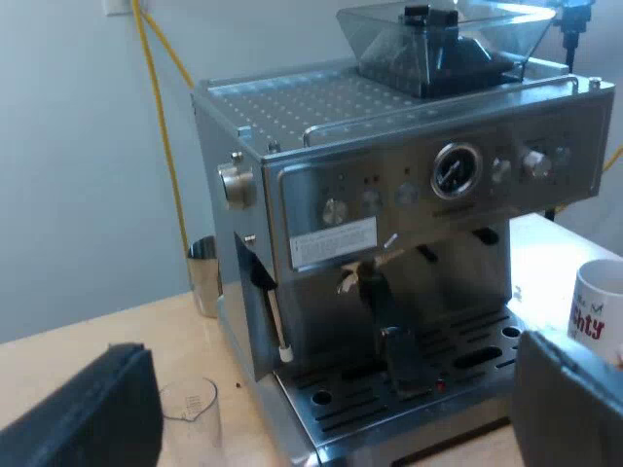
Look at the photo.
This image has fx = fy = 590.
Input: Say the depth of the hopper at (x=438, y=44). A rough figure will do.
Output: 48 centimeters, roughly.
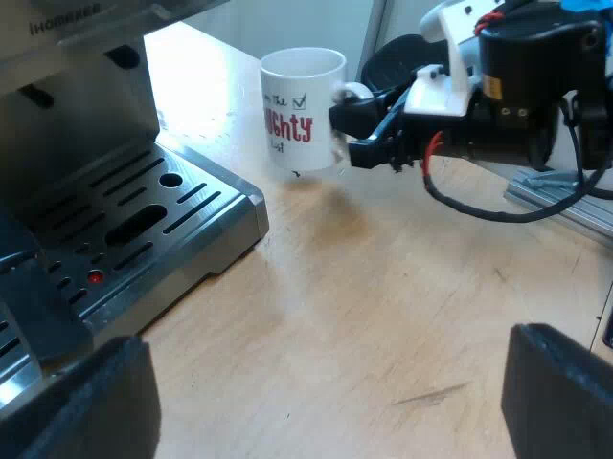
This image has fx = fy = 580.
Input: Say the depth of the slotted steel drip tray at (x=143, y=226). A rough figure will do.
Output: 46 centimeters, roughly.
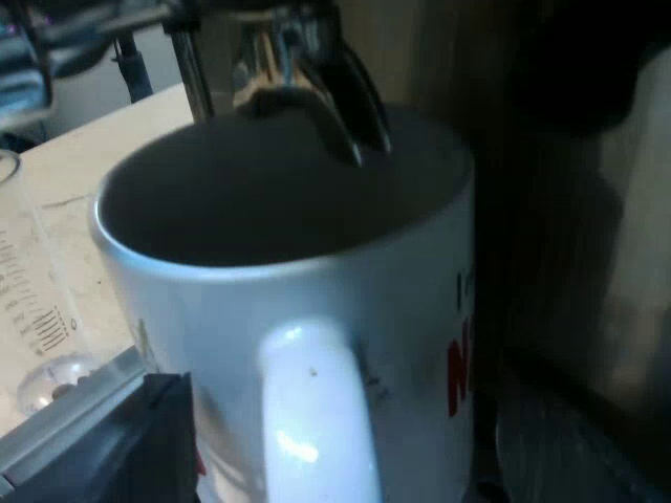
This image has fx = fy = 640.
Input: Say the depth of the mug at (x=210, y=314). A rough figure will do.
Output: 11 centimeters, roughly.
